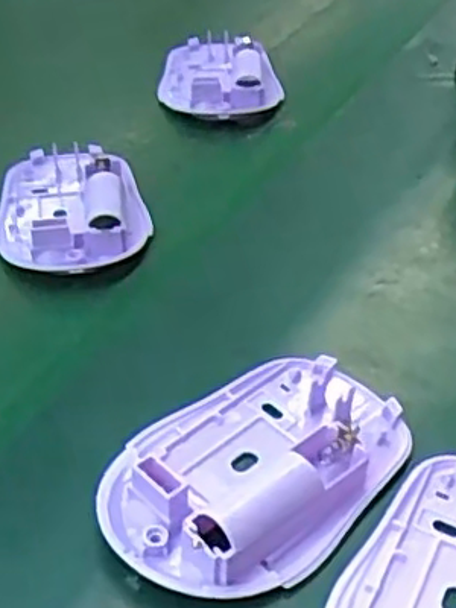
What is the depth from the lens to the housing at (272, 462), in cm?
25.2
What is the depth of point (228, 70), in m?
0.465
